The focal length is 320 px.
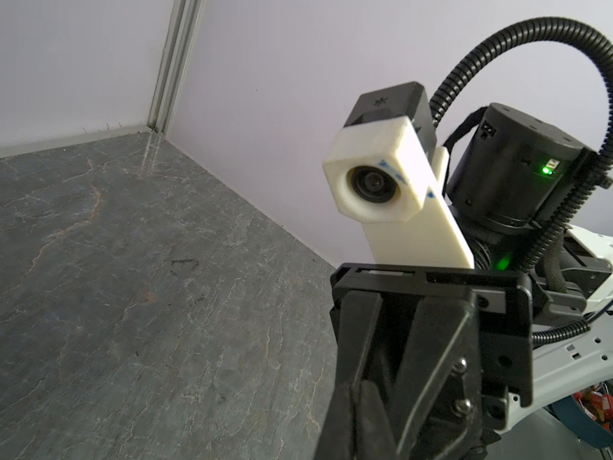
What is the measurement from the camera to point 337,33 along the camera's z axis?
0.590m

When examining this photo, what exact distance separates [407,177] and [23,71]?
64.8 centimetres

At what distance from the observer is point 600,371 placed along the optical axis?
1.067 ft

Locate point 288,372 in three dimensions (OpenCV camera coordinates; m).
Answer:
(-0.022, 0.195, 0.477)

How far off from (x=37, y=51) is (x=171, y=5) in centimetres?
25.1

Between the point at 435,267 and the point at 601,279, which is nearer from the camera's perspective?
the point at 435,267

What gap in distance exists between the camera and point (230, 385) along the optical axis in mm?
431

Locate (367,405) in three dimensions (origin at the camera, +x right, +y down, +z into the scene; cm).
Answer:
(1.6, 4.2, 8.1)

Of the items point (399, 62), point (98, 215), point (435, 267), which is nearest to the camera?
point (435, 267)

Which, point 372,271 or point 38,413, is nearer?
point 372,271

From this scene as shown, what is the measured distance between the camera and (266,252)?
2.089 ft

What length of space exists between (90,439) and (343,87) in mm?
600

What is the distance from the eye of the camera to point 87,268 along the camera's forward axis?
0.465 metres

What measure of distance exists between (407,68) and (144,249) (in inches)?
20.96

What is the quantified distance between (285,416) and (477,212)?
14.56 inches

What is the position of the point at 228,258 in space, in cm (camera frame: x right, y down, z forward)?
(-13.3, 4.6, 58.7)

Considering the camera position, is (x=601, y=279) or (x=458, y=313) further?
(x=601, y=279)

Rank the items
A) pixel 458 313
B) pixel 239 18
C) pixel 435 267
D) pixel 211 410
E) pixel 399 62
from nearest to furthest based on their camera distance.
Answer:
pixel 458 313 → pixel 435 267 → pixel 211 410 → pixel 399 62 → pixel 239 18

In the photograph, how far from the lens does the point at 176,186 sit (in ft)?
2.153

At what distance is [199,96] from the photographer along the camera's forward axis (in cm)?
73.4

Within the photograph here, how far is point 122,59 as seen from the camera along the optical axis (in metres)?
0.645

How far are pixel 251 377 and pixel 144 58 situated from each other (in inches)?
24.13

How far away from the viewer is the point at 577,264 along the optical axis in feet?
0.678
